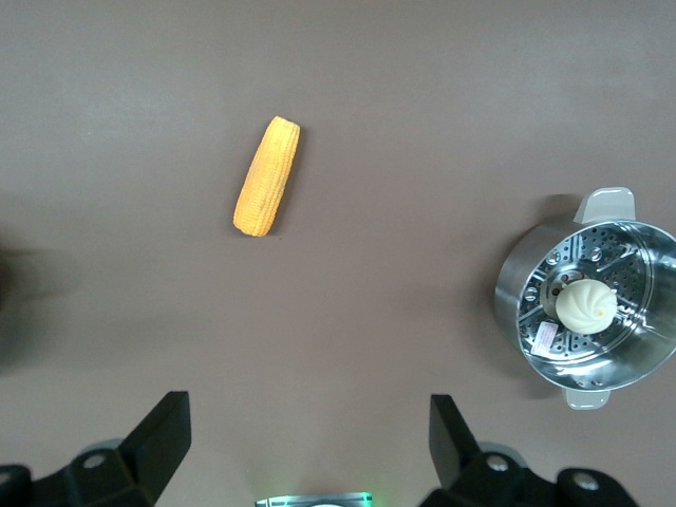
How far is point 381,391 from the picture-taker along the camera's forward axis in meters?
0.64

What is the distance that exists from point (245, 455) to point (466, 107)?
0.62 m

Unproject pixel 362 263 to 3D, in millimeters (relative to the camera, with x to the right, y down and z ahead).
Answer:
(32, 12, 586)

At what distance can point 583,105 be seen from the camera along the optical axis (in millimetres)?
541

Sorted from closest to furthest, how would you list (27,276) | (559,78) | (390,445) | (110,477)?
(110,477) < (559,78) < (27,276) < (390,445)

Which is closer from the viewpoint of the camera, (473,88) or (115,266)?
(473,88)

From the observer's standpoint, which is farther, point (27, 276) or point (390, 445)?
point (390, 445)

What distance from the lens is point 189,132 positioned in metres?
0.54

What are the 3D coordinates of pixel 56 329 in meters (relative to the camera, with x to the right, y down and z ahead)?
(-0.420, 0.109, 0.598)

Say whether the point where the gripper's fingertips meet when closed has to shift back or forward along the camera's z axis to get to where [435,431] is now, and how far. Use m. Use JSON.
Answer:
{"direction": "back", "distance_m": 0.024}

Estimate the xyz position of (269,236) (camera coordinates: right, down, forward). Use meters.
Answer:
(-0.099, -0.027, 0.573)

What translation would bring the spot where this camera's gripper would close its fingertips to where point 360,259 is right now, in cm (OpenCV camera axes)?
(3.9, -5.4, 42.1)

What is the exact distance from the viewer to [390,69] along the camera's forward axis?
52.3 centimetres

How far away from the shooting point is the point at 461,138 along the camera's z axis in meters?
0.55

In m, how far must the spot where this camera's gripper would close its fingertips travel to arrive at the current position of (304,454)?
0.57

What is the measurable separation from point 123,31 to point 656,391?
93.7 cm

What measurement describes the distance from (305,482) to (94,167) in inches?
22.86

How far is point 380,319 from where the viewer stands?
60.9cm

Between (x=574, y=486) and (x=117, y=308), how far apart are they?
628mm

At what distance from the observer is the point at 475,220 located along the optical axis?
57.6 centimetres

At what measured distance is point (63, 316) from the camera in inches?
23.38

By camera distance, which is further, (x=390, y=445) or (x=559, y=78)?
(x=390, y=445)

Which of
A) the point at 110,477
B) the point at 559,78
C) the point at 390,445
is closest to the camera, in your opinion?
the point at 110,477

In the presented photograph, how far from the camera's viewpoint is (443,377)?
636 millimetres

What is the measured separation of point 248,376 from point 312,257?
214mm

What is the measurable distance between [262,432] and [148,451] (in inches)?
23.00

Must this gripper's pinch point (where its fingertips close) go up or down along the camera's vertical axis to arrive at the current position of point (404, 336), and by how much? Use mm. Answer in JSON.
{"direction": "down", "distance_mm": 63}
